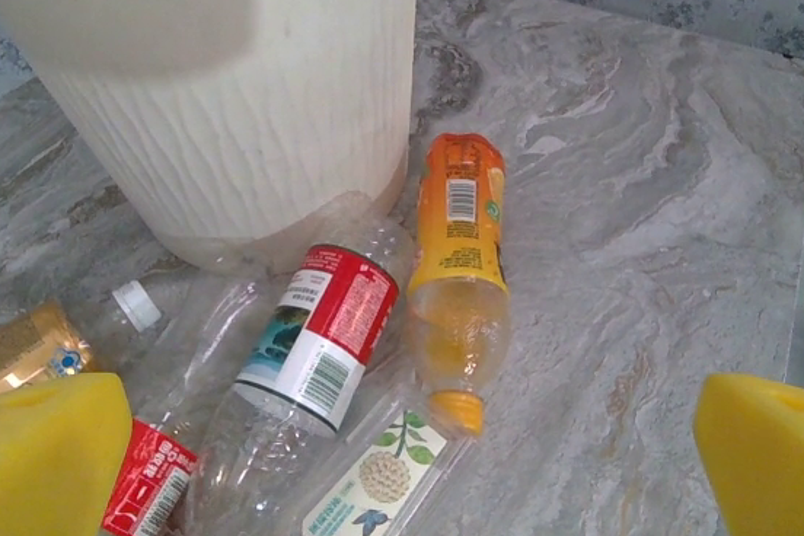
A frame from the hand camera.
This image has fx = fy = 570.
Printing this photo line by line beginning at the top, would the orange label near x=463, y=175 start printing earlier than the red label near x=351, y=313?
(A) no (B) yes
B
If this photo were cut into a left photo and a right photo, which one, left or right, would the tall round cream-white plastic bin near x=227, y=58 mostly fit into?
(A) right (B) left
B
